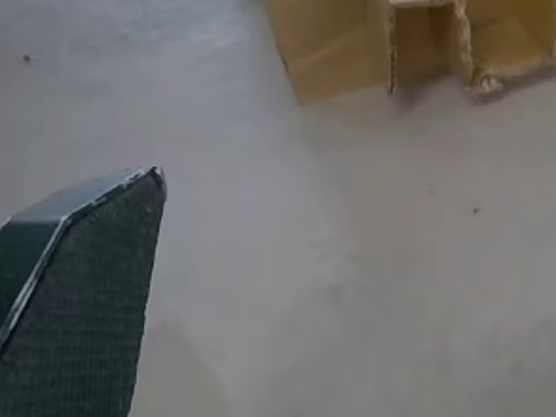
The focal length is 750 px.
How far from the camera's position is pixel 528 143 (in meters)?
0.183

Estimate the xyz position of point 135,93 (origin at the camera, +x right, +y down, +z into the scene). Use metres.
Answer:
(-0.043, -0.035, 0.231)

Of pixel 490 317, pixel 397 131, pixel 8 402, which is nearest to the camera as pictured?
pixel 8 402

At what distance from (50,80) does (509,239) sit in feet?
0.508

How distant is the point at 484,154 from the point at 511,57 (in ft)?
0.096

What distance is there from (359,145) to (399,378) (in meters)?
0.068

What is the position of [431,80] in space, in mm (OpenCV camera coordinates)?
(43, -36, 206)

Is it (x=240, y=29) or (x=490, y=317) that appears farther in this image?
(x=240, y=29)

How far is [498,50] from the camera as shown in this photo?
19.3 centimetres

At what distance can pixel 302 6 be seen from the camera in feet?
0.614

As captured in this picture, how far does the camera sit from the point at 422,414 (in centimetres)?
14.5

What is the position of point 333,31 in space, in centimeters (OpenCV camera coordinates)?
(1.5, -4.7, 19.4)

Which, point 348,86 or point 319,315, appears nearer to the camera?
point 319,315

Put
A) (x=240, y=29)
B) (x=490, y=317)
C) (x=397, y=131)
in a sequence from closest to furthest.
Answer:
(x=490, y=317), (x=397, y=131), (x=240, y=29)

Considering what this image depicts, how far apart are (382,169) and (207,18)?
96 millimetres

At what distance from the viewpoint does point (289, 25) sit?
19.1 cm

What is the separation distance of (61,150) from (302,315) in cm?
9.5

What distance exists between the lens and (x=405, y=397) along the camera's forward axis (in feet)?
0.485

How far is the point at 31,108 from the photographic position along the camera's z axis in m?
0.237

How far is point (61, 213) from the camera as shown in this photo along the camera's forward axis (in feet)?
0.265

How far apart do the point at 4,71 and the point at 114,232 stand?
186 mm

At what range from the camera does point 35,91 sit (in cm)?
24.2

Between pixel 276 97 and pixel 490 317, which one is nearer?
pixel 490 317
